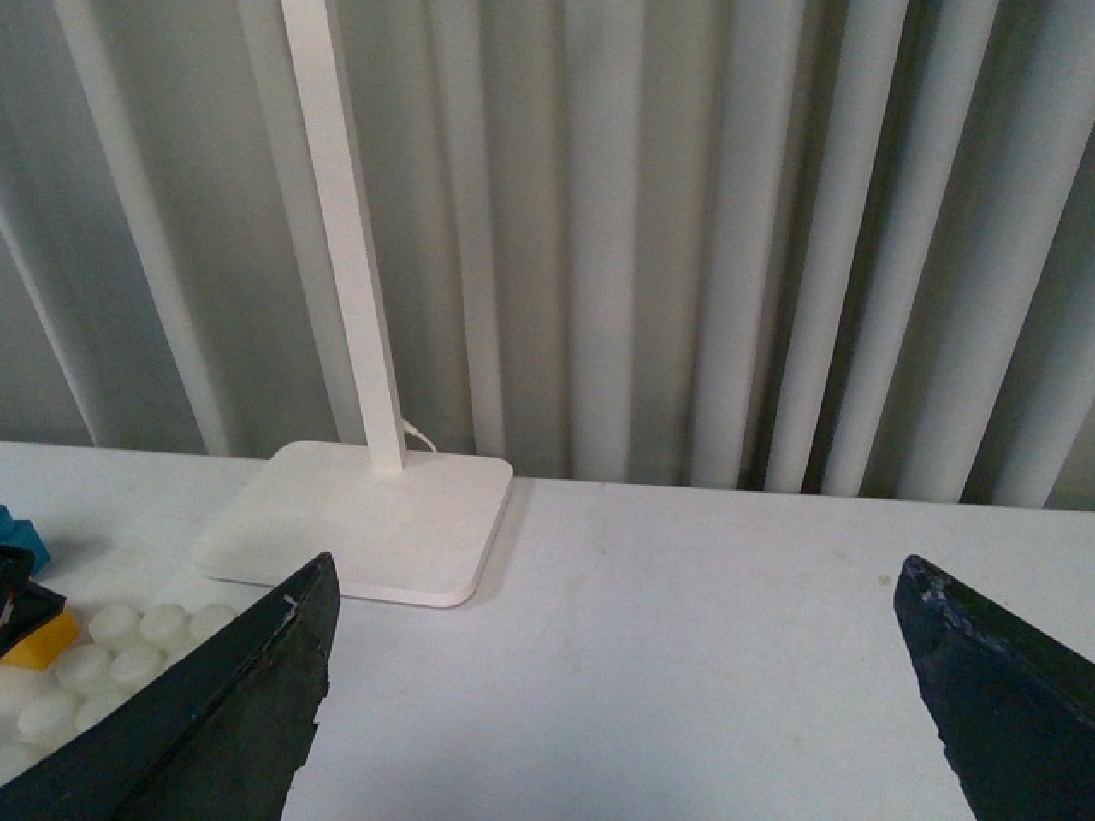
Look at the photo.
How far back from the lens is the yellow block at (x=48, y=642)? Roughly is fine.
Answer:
42 centimetres
